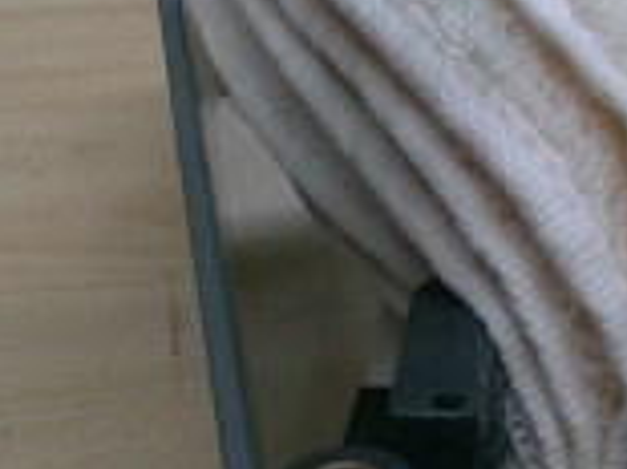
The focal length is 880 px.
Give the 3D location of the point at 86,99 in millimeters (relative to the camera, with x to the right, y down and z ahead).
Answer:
(-73, -44, 316)

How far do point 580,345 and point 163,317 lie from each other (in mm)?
189

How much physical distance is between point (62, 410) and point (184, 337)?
36mm

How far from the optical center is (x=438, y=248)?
88mm

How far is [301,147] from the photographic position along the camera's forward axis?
95 mm

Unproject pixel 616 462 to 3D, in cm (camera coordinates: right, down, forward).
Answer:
(3.0, 2.3, 8.2)

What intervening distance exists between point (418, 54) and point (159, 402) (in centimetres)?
17.8

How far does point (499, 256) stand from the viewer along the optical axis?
0.084 m

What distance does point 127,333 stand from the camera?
25.7cm

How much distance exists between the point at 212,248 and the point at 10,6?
22.0 cm

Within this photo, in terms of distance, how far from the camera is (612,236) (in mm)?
86

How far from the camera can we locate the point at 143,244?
0.277m

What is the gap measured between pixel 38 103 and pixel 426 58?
0.252m

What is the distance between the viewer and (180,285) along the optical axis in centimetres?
26.8

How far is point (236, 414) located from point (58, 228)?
0.156 metres

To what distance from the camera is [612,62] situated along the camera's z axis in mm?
88

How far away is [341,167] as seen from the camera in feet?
0.309

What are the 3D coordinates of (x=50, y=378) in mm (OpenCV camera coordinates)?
(-67, 38, 248)
